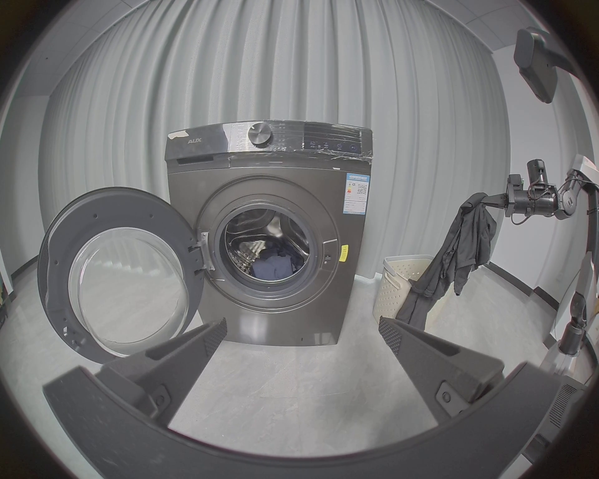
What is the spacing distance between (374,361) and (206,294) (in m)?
0.76

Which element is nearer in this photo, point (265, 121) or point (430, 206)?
point (265, 121)

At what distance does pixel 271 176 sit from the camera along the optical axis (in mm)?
404

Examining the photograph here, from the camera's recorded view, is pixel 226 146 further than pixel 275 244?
No

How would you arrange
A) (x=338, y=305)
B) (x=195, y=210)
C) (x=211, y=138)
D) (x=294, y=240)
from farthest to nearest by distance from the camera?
1. (x=294, y=240)
2. (x=338, y=305)
3. (x=195, y=210)
4. (x=211, y=138)

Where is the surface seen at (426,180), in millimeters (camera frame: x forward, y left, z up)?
(937, -919, 427)

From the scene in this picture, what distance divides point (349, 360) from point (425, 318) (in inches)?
14.51

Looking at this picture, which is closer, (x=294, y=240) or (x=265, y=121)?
(x=265, y=121)

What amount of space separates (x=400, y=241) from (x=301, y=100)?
3.701ft

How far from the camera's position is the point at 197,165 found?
0.38 m

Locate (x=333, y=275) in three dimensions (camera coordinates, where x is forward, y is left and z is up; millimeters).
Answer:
(513, -109, -116)

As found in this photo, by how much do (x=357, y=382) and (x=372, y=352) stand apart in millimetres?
168

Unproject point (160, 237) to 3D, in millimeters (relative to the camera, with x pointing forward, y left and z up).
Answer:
(325, 342, 5)

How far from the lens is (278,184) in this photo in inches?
16.38

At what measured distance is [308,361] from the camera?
0.59 m

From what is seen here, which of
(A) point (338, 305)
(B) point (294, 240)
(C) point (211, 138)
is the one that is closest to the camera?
(C) point (211, 138)

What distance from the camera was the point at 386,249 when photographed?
1131mm

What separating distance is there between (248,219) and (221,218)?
0.998 feet

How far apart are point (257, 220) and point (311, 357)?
66.6 centimetres

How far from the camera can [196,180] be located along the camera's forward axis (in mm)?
395

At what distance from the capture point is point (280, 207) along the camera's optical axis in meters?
0.43

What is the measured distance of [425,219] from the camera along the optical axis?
1.02 m

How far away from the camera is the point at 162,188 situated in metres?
0.87
